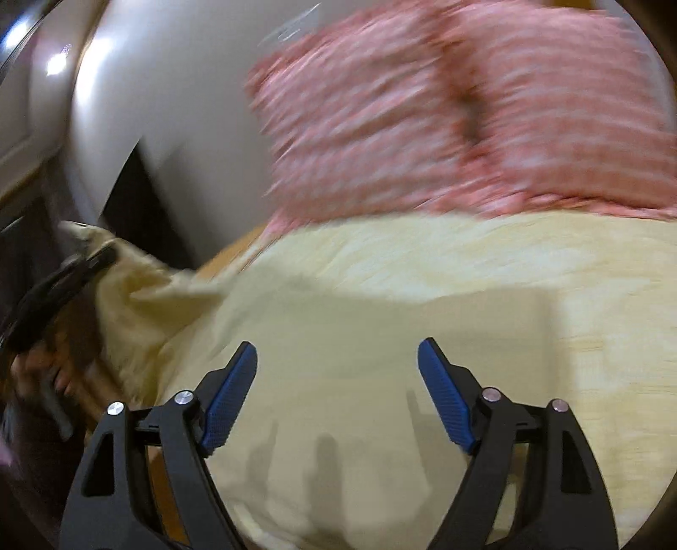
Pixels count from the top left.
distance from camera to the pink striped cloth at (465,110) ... 37.5 cm
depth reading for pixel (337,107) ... 41.1 cm
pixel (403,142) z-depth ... 38.0 cm
